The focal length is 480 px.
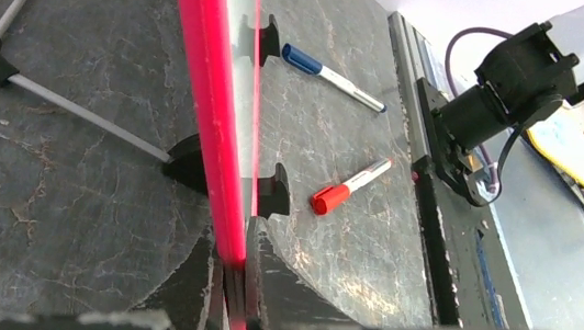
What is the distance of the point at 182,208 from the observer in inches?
9.34

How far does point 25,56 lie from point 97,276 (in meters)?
0.114

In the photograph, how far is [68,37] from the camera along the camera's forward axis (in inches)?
9.53

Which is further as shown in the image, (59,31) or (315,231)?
(315,231)

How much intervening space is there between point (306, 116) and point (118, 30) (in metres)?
0.164

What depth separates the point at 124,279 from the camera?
19.2cm

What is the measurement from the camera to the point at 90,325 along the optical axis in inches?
1.32

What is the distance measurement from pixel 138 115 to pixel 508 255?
1.439 feet

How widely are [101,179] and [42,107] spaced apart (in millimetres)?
43

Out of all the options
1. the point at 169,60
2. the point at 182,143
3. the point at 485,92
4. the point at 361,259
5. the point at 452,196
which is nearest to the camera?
the point at 182,143

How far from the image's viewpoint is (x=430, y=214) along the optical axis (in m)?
0.474

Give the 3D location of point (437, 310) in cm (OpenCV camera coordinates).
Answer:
(11.1, 11.3, 37.8)

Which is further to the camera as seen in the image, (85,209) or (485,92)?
(485,92)

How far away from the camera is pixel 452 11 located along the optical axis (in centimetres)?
83.0

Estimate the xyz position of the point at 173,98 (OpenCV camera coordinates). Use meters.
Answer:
(-0.071, -0.040, 0.278)

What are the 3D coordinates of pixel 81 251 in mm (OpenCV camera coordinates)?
(-85, 35, 185)

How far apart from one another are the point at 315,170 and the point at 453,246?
17.8cm

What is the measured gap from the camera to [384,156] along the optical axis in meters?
0.452

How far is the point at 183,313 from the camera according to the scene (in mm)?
77

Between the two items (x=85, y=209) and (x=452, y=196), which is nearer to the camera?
(x=85, y=209)

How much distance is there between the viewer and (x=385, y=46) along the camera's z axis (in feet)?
2.153

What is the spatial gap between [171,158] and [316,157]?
147 mm

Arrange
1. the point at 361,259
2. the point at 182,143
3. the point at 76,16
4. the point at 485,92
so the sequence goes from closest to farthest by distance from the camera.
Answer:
the point at 182,143 → the point at 76,16 → the point at 361,259 → the point at 485,92
